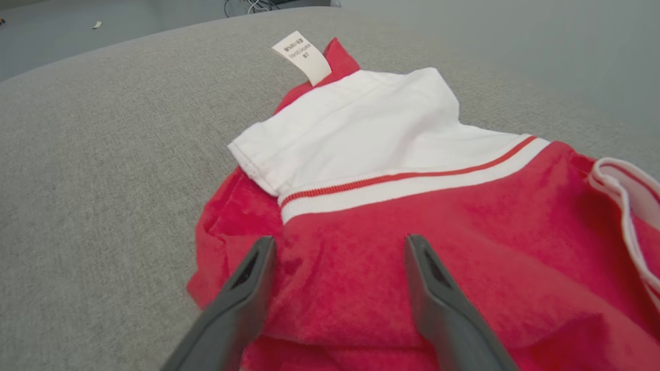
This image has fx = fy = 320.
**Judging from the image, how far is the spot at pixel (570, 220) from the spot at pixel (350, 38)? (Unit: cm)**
around 29.7 cm

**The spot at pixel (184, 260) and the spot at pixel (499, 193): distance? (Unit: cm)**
around 14.2 cm

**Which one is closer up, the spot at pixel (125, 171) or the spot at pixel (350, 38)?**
the spot at pixel (125, 171)

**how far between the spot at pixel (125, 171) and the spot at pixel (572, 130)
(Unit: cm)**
around 28.8 cm

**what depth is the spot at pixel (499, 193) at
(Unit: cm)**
around 13.7 cm

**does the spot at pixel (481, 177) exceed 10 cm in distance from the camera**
yes

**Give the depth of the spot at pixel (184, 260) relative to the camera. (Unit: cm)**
around 14.2 cm

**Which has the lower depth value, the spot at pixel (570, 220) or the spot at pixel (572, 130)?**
the spot at pixel (570, 220)

